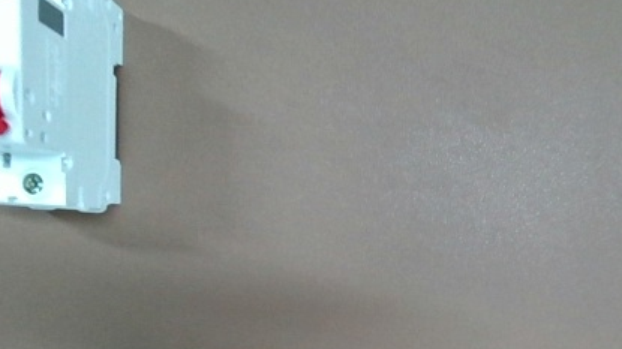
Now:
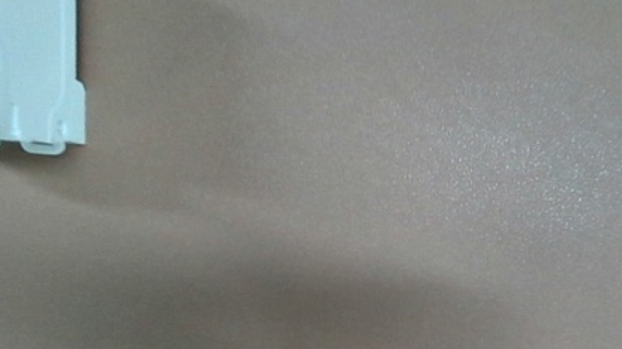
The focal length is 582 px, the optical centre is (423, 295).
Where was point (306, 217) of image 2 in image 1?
[285, 257]
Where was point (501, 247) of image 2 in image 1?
[430, 278]
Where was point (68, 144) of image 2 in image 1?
[108, 205]
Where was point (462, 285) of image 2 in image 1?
[401, 306]
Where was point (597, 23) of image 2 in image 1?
[498, 113]
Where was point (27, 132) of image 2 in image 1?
[86, 203]
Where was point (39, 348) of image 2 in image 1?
out of view
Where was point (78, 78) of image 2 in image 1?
[116, 157]
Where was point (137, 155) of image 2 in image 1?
[158, 211]
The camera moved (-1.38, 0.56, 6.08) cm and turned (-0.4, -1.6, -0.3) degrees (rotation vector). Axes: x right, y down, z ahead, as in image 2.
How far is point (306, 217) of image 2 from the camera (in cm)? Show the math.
Same point in image 1: (285, 257)
Lens distortion: small
Corrected for the turn = (285, 257) rotated by (0.4, 1.6, 0.3) degrees = (302, 252)
Disparity in y = 252 − 217 = 35 px
Pixels from centre = 252 − 295 = -43 px
Depth = (focal length × move down − pixels from centre × move ahead) ÷ disparity = (582 × 0.56 − (-43) × 6.08) ÷ 35 = (325.92 − (-261.44)) ÷ 35 = 587.36 ÷ 35 = 16.8 cm
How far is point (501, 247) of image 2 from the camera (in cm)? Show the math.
Same point in image 1: (430, 278)
Lens distortion: small
Corrected for the turn = (430, 278) rotated by (0.4, 1.6, 0.3) degrees = (446, 274)
Disparity in x = 446 − 501 = -55 px
Pixels from centre = 446 − 423 = 23 px
Depth = (focal length × move right − pixels from centre × move ahead) ÷ disparity = (582 × (-1.38) − 23 × 6.08) ÷ (-55) = (-803.16 − 139.84) ÷ (-55) = -943 ÷ (-55) = 17.1 cm
